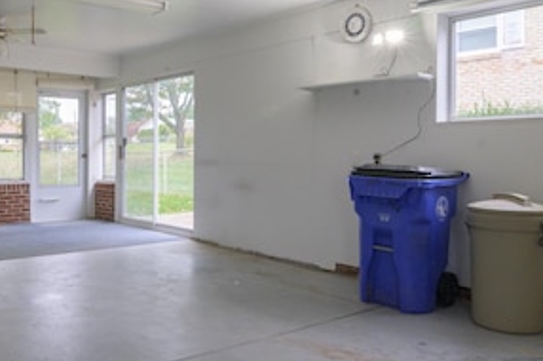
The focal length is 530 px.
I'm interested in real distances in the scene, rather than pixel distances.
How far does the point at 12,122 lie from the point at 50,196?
135 centimetres

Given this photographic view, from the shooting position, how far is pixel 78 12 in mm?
5593

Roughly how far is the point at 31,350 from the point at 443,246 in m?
3.04

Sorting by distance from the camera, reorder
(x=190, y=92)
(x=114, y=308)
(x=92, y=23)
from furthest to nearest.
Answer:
(x=190, y=92), (x=92, y=23), (x=114, y=308)

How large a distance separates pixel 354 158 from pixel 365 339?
208 centimetres

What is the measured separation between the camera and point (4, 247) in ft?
19.5

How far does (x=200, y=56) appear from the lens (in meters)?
6.84

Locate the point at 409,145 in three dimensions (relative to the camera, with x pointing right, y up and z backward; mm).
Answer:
(1160, 322, -4894)

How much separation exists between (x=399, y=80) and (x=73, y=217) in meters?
6.02

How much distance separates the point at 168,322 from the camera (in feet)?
12.0

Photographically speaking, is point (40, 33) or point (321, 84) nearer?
point (321, 84)

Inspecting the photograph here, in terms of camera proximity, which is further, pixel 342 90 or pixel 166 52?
pixel 166 52

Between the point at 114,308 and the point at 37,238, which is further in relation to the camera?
the point at 37,238

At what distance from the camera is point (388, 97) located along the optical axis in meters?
5.00

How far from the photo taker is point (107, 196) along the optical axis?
28.2 ft

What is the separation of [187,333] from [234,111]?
3.48 metres

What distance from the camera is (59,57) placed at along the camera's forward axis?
7.77 m

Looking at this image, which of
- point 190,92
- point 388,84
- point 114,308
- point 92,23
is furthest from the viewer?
point 190,92

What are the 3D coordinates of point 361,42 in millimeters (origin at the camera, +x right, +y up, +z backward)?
(807, 1311, -5144)

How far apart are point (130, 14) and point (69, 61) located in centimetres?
270

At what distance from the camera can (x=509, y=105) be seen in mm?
4446

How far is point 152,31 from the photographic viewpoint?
6.54 meters

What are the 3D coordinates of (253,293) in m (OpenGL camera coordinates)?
(-0.19, -0.95, -4.55)
